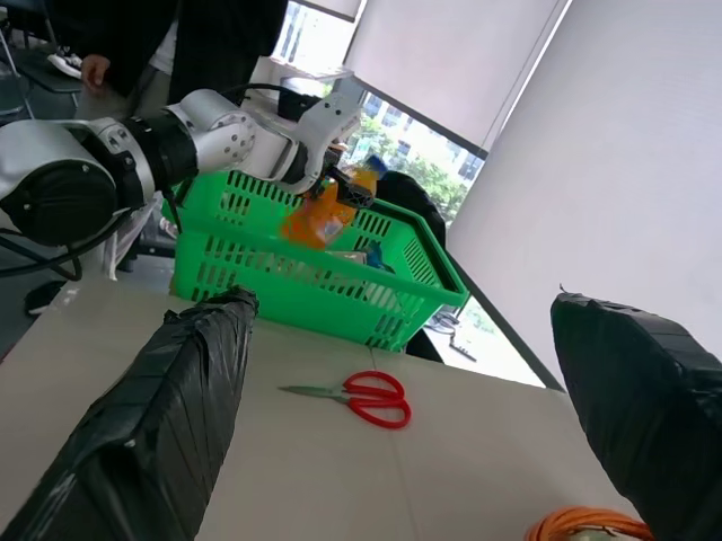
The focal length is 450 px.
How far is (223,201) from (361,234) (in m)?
0.25

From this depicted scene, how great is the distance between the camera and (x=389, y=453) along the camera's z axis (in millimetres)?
469

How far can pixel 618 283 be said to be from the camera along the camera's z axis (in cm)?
85.6

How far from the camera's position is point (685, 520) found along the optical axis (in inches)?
2.55

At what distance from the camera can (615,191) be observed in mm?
908

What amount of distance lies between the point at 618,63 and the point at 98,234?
109.2 centimetres

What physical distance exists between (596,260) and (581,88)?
44.2cm

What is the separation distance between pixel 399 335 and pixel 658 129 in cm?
69.0

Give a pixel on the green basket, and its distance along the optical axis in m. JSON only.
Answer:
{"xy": [322, 272], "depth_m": 0.547}

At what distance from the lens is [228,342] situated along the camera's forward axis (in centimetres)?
8.4

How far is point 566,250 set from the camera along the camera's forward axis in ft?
3.17

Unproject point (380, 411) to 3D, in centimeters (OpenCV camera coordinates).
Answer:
(2.7, 16.1, 51.4)

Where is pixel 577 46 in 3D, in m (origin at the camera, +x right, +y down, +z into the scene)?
(0.551, -0.570, 1.110)

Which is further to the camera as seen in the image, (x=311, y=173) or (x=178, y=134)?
(x=311, y=173)

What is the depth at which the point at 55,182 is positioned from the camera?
269mm

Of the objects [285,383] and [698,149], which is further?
[698,149]

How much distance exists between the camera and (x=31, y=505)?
50 millimetres

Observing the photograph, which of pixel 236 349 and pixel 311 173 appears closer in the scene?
pixel 236 349
